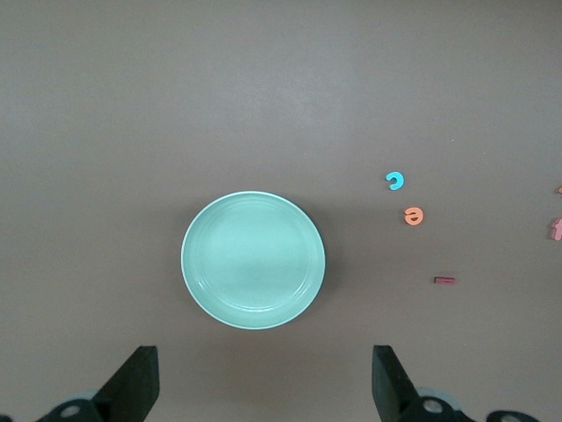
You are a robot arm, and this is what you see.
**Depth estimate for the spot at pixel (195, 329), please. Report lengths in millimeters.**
549 millimeters

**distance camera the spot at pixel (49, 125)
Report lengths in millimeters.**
502 millimeters

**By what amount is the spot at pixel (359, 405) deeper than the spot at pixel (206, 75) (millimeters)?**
79 millimeters

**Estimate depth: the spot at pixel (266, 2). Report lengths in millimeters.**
466 millimeters

